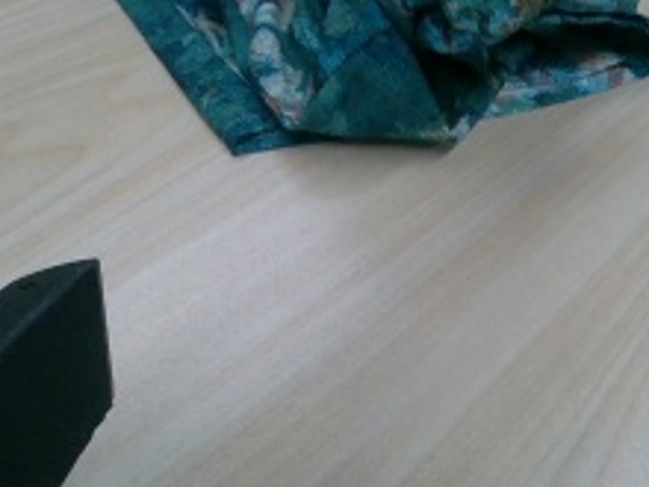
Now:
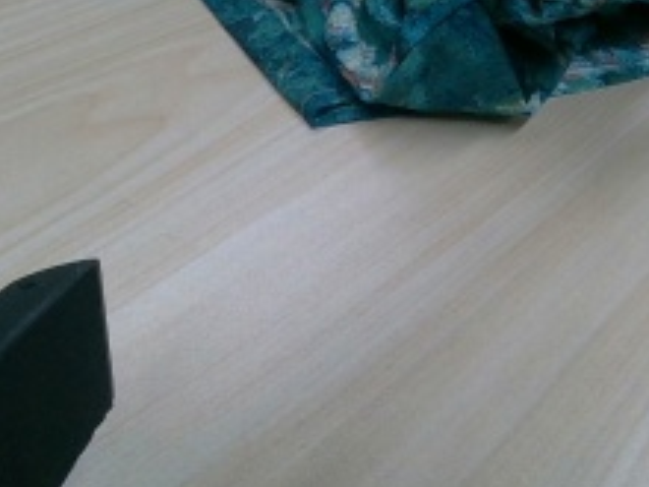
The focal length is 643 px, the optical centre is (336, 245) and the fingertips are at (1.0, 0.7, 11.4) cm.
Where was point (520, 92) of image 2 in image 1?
[442, 119]
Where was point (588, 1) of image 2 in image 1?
[497, 31]
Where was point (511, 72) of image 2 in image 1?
[432, 98]
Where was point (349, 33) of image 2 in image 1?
[271, 60]
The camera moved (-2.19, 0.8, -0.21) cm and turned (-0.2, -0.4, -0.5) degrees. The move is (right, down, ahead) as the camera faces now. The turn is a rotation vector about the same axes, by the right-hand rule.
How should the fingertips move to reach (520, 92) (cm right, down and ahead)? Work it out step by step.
Same point in image 1: (442, 119)
Lens distortion: small
Corrected for the turn = (442, 119) rotated by (0.2, 0.4, 0.5) degrees = (448, 117)
Shift in x = 448 − 520 = -72 px
Pixels from centre = 448 − 336 = 112 px
Depth = (focal length × move right − pixels from centre × move ahead) / shift = (643 × (-2.19) − 112 × (-0.21)) / (-72) = (-1408.17 − (-23.52)) / (-72) = -1384.65 / (-72) = 19.2 cm
Right of the camera = (x − centre x) × depth / focal length = (520 − 336) × 19.2 / 643 = 5.5 cm
Down from the camera = (y − centre y) × depth / focal length = (92 − 245) × 19.2 / 643 = -4.6 cm
From the fingertips = (right, down, depth) − fingertips = (5.5, -4.6, 19.2) − (1.0, 0.7, 11.4) = (4.5, -5.3, 7.8) cm
Is that point where the fingertips would close? no
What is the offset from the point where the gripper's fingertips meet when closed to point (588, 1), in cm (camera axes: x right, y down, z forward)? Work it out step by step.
Same point in image 1: (497, 31)
Lens distortion: small
Corrected for the turn = (497, 31) rotated by (0.2, 0.4, 0.5) degrees = (504, 30)
Shift in x = 504 − 588 = -84 px
Pixels from centre = 504 − 336 = 168 px
Depth = (focal length × move right − pixels from centre × move ahead) / shift = (643 × (-2.19) − 168 × (-0.21)) / (-84) = (-1408.17 − (-35.28)) / (-84) = -1372.89 / (-84) = 16.3 cm
Right of the camera = (x − centre x) × depth / focal length = (588 − 336) × 16.3 / 643 = 6.4 cm
Down from the camera = (y − centre y) × depth / focal length = (1 − 245) × 16.3 / 643 = -6.2 cm
From the fingertips = (right, down, depth) − fingertips = (6.4, -6.2, 16.3) − (1.0, 0.7, 11.4) = (5.4, -6.9, 4.9) cm
Is that point where the fingertips would close? no
